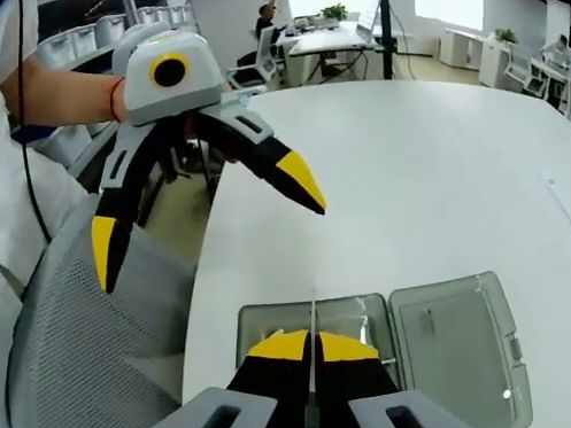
From where this photo was taken, how far away is the surface at (408, 387) (centimeters)? Don't use digits. twelve centimetres
Checking: how far is the surface at (465, 115) from my camera right now (centimeters)? Don't use digits. forty-one centimetres
What's the z-distance of the surface at (329, 137) from the camera (centimeters)? Don't use digits. forty-one centimetres
camera to the surface at (193, 271) distance pls
Measure in centimeters. Don't use digits. twenty-eight centimetres
How much distance separates the camera from the surface at (453, 68) (centimeters)? Don't use digits. two hundred eighty-seven centimetres
